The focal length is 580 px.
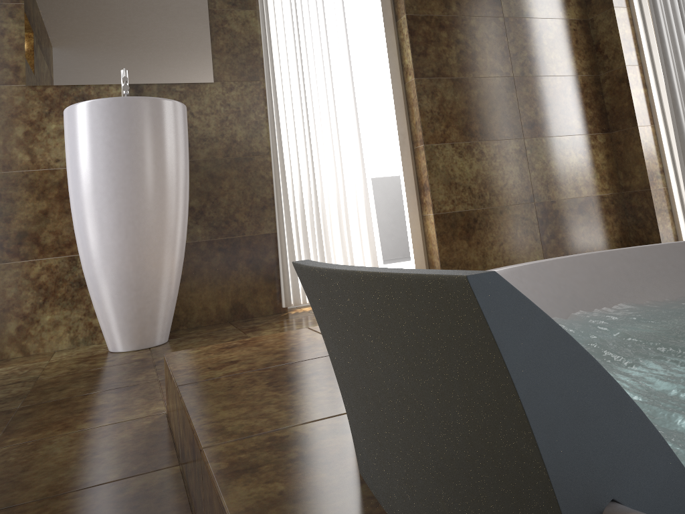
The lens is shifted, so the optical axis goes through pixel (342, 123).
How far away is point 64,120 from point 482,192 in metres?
2.03

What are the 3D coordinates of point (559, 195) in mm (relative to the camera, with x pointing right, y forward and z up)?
(1215, 3237, -398)

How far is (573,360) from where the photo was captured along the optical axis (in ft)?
0.98

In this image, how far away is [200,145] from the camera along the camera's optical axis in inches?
102

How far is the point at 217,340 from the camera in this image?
2070 mm

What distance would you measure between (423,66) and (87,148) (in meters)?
1.74

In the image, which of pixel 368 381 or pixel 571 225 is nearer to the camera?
pixel 368 381

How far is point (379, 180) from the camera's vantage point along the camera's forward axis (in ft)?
18.7

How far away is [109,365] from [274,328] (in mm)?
598

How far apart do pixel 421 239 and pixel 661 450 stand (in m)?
2.74

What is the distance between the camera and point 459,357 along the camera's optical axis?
0.31m

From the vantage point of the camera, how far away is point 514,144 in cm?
320

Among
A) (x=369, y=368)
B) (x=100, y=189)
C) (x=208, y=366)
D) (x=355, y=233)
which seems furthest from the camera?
(x=355, y=233)

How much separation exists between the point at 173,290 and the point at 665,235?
8.59 ft

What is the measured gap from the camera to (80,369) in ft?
6.02

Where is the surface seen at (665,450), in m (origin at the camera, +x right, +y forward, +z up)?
(0.17, 0.31, -0.17)

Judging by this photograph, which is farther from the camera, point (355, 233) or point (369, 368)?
point (355, 233)

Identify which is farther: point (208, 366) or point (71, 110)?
point (71, 110)

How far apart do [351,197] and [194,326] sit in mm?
904

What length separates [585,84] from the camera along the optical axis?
346 cm

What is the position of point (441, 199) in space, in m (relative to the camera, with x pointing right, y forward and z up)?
(0.51, 2.97, -0.39)

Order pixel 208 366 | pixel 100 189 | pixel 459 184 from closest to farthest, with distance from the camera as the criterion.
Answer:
1. pixel 208 366
2. pixel 100 189
3. pixel 459 184

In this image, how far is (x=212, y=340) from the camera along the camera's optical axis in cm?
209
